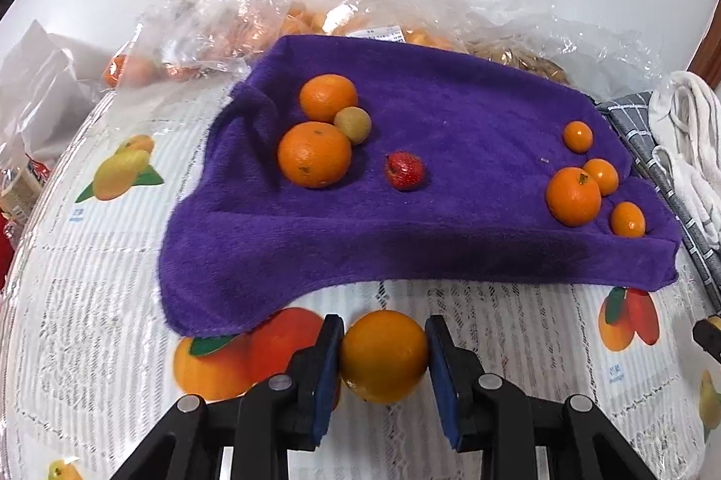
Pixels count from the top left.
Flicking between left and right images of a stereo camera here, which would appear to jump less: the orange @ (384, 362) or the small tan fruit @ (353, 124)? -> The small tan fruit.
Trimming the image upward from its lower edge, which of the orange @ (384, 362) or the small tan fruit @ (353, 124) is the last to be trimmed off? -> The small tan fruit.
